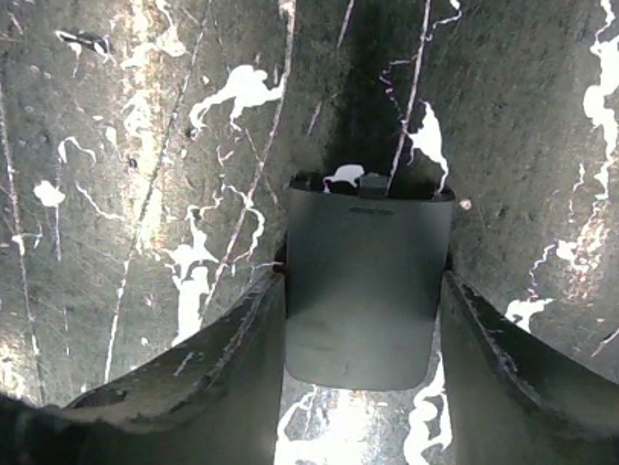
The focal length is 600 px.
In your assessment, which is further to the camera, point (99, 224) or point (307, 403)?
point (307, 403)

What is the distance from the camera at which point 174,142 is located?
0.456ft

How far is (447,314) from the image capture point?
128 millimetres

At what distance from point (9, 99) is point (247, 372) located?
0.09 metres

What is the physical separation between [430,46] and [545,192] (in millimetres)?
44

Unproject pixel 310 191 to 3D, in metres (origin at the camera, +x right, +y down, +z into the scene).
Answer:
(0.000, -0.009, 0.136)

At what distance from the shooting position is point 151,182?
145 mm

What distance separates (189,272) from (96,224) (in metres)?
0.03

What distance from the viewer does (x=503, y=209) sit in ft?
0.45

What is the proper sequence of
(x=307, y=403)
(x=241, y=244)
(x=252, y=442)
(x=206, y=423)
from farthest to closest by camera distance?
(x=307, y=403), (x=241, y=244), (x=252, y=442), (x=206, y=423)

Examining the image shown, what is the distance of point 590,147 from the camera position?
0.13 m

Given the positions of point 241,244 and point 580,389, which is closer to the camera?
point 580,389

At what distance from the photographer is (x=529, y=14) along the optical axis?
0.384 ft

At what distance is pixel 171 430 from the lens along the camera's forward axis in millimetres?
61

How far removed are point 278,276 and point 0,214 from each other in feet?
0.23

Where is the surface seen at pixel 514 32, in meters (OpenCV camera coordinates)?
(0.043, -0.042, 0.119)

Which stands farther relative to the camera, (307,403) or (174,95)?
(307,403)

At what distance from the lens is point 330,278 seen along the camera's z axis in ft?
0.47

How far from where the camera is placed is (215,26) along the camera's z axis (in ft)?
0.41

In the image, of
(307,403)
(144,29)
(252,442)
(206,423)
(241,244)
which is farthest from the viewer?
(307,403)

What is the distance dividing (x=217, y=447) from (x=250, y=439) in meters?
0.02

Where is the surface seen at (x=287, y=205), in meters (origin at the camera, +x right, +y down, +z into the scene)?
(-0.005, -0.007, 0.143)
